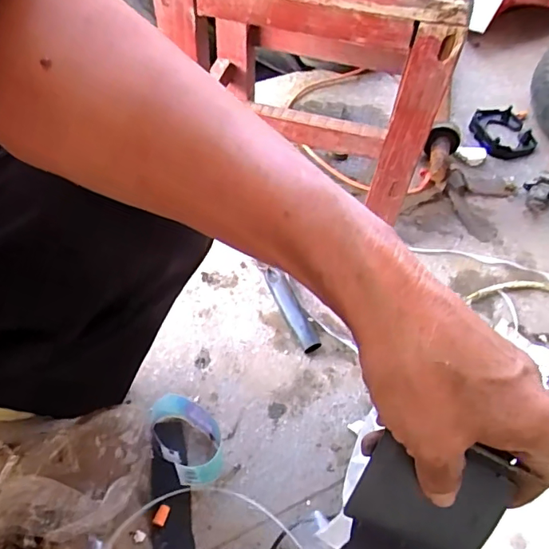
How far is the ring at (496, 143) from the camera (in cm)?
75.2
